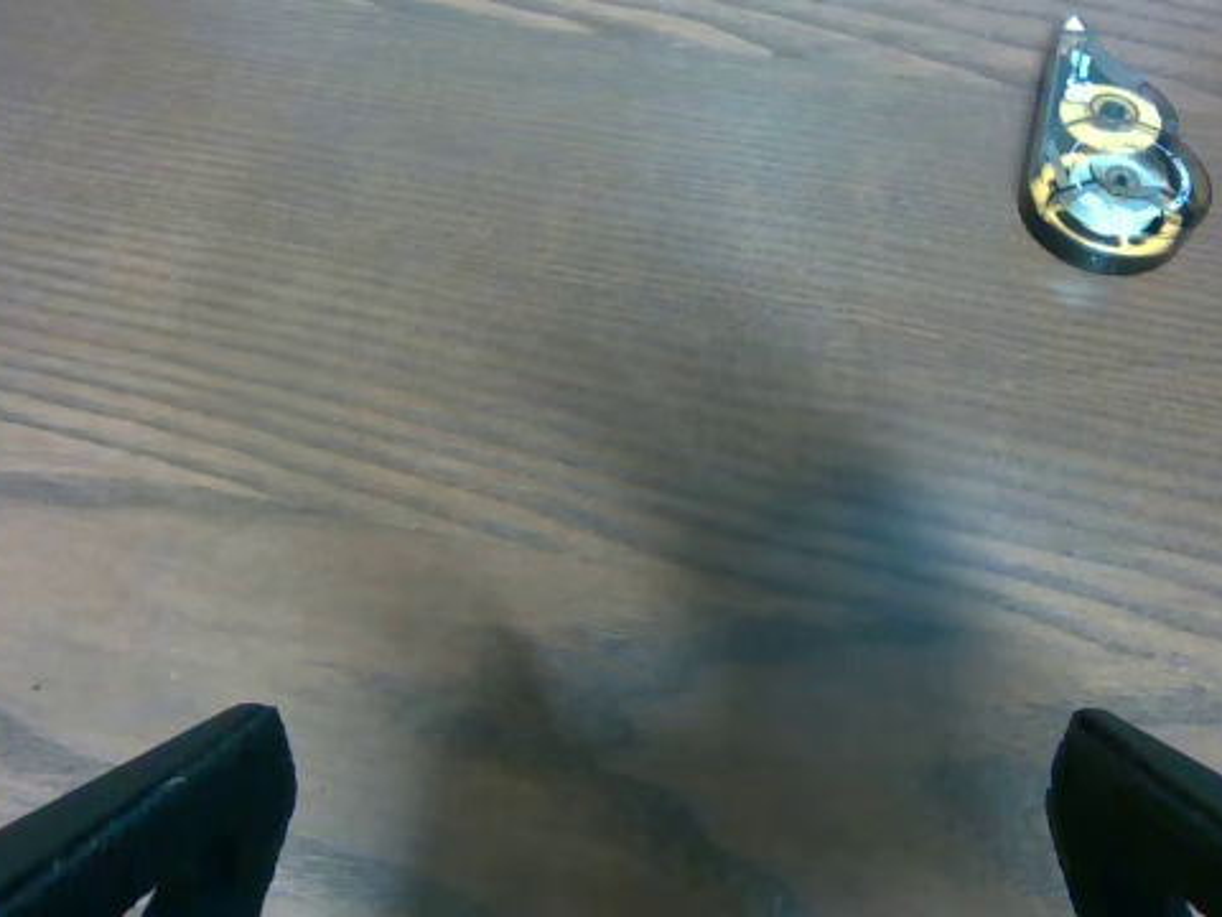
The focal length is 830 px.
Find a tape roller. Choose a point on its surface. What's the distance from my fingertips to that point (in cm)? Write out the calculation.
Where the fingertips would meet: at (657, 752), depth ≈ 9.5 cm
Tape roller: at (1113, 182), depth ≈ 22.5 cm
Ahead = object depth − fingertip depth = 22.5 − 9.5 = 13.0 cm
Right of the fingertips ≈ 12.4 cm
Down from the fingertips ≈ -11.0 cm
Straight-line distance = √(ahead² + right² + down²) = √(13.0² + 12.4² + (-11.0)²) = 21.1 cm
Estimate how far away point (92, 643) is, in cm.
18.0
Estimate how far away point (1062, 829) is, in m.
0.09
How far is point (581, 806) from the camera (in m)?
0.16
